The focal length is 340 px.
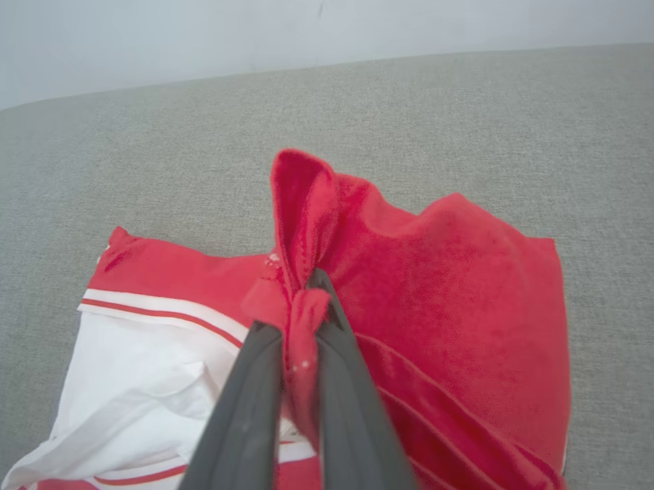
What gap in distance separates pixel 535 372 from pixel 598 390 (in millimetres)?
34

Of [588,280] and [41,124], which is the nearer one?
[588,280]

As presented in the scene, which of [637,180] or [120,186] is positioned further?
[120,186]

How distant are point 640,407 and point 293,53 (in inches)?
21.51

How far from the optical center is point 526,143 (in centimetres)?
24.8

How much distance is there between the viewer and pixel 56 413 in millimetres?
190

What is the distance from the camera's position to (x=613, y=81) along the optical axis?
283 millimetres

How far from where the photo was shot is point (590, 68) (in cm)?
29.8

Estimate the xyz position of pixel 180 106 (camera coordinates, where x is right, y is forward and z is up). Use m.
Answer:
(-0.151, 0.348, 0.144)

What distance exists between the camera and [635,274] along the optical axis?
18.4 centimetres

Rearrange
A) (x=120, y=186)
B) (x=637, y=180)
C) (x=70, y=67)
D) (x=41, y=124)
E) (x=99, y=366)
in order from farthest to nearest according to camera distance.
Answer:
(x=70, y=67) > (x=41, y=124) > (x=120, y=186) > (x=637, y=180) > (x=99, y=366)

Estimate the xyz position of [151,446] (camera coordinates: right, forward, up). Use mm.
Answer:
(-87, 153, -100)

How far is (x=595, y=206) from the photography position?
211 millimetres

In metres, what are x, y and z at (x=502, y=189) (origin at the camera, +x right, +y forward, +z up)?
(0.115, 0.226, 0.036)

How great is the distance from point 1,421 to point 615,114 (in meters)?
0.483

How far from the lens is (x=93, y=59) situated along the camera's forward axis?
1.768ft

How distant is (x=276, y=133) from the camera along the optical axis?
0.294m

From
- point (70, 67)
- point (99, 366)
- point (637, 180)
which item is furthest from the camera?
point (70, 67)

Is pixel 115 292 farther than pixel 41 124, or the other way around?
pixel 41 124

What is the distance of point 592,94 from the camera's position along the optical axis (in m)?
0.275

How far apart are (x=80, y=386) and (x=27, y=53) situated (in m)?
0.648

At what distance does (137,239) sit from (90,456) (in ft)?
0.451

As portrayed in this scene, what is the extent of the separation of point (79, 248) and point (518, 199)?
1.044ft
